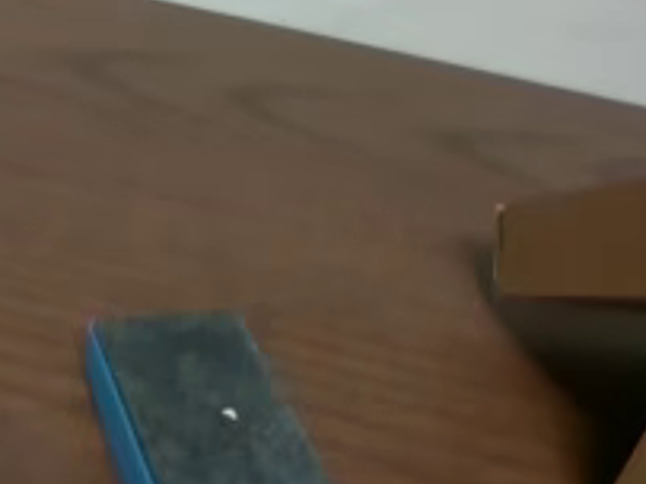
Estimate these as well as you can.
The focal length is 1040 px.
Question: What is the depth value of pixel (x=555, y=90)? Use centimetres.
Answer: 64.1cm

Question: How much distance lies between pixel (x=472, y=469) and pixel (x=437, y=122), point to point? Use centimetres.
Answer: 24.9cm

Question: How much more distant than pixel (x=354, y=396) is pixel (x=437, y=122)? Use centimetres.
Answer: 19.2cm

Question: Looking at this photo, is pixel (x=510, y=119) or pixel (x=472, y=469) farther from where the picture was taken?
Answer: Pixel (x=510, y=119)

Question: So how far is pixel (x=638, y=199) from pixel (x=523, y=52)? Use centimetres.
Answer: 32.1cm

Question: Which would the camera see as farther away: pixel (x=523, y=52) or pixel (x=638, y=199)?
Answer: Pixel (x=523, y=52)

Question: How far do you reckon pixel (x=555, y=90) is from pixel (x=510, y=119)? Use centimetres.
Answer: 6.8cm

